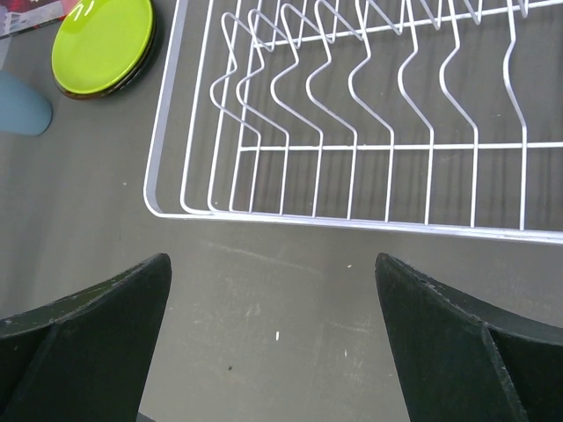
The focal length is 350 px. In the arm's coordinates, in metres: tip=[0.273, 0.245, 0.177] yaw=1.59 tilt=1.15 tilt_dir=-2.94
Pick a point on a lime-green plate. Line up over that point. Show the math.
Lime-green plate: pixel (102, 39)
Spot straight below the gripper: (345, 279)
Error right in the image ≈ -0.289 m
Error up in the image ≈ 0.301 m
Image right, in the arm's axes = (cos(yaw), sin(yaw)) = (cos(1.59), sin(1.59)) = (-0.019, 1.000)
Image up, in the arm's axes = (-sin(yaw), cos(yaw)) = (-1.000, -0.019)
Move = error right × image right + error up × image up = -0.289 × (-0.019, 1.000) + 0.301 × (-1.000, -0.019) = (-0.296, -0.295) m
Goal = tip + move = (0.273, 0.245) + (-0.296, -0.295) = (-0.023, -0.050) m
Distance to move = √((-0.296)² + (-0.295)²) = 0.418 m
Lined up already (within 0.02 m)? 0.418 ≥ 0.02, so no
